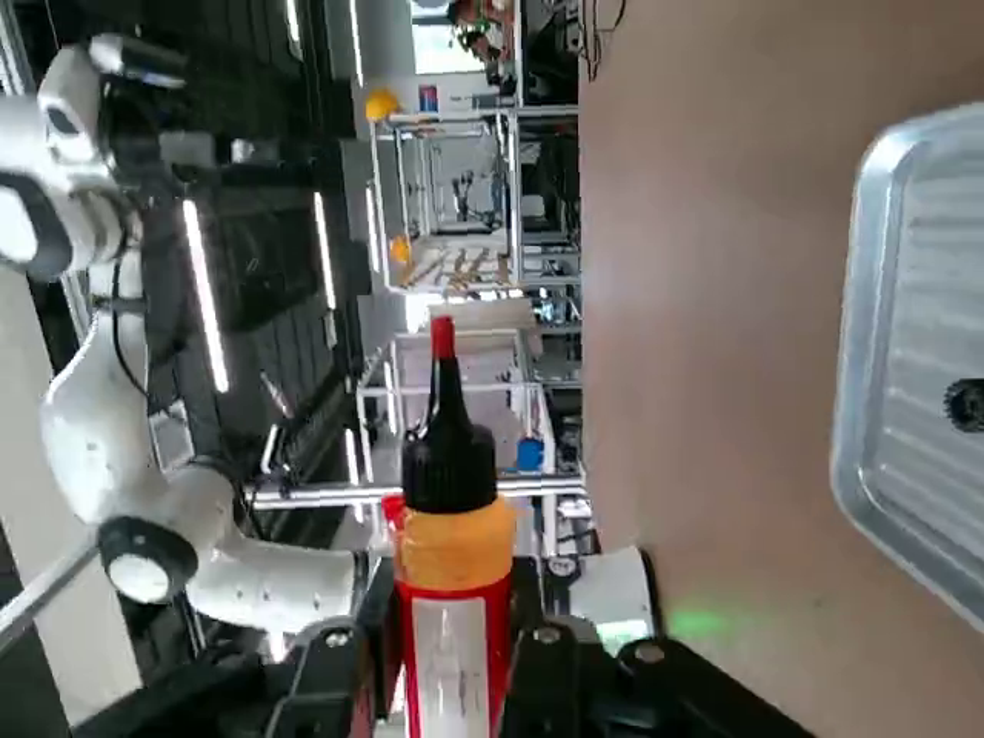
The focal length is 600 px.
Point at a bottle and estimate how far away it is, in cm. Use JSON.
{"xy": [455, 526], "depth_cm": 12.6}
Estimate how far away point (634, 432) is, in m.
0.88
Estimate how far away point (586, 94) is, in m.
1.13
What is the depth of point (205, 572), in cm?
69.0
